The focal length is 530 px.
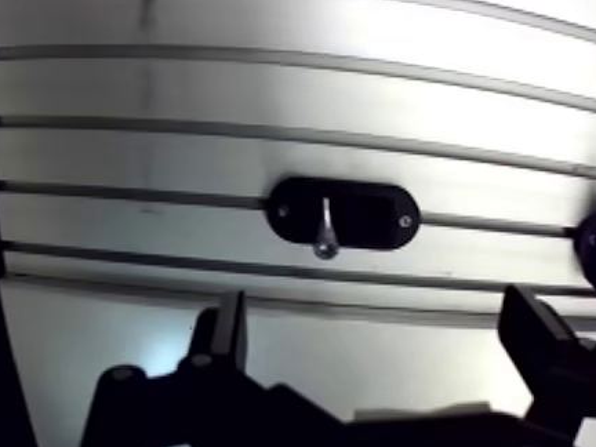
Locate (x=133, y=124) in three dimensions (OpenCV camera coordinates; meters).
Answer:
(-0.111, -0.067, 0.342)

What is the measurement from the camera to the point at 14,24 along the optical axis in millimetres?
308

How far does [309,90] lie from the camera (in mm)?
331

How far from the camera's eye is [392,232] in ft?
1.156

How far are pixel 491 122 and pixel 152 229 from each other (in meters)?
0.247

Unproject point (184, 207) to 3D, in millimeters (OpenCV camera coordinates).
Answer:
(-78, -11, 360)

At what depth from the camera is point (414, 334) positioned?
0.391 meters

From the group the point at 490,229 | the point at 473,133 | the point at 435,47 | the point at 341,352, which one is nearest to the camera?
the point at 435,47

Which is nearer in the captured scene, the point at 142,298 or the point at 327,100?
the point at 327,100

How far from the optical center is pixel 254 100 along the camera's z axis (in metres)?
0.333

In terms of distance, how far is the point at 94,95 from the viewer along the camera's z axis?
0.329 meters

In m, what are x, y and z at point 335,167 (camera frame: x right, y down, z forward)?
(0.025, -0.037, 0.351)

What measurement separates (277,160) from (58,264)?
0.615 ft

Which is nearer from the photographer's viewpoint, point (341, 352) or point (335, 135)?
point (335, 135)

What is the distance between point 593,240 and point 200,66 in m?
0.313

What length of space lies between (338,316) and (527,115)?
0.199 meters

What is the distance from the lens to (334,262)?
0.377 meters

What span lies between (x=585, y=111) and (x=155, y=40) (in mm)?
300

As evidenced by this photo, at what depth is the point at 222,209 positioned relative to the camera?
0.361 meters

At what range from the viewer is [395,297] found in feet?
1.278

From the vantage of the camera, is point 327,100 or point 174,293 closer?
point 327,100

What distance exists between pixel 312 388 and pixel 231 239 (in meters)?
0.140

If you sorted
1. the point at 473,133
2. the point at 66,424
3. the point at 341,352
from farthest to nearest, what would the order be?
the point at 66,424, the point at 341,352, the point at 473,133
